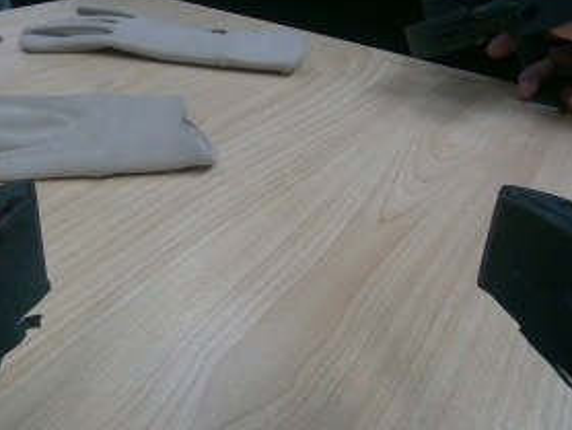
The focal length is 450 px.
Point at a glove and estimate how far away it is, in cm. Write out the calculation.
Location: (163, 40)
Edges: (28, 27), (301, 49)
Span in the image = √((301 - 28)² + (49 - 27)²) = 274 px
Physical span ≈ 24.5 cm
Depth = focal length · physical span / span in the image = 450 · 24.5 / 274 = 40.2 cm
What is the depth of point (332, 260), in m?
0.187
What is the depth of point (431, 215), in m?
0.214
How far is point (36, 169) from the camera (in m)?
0.232
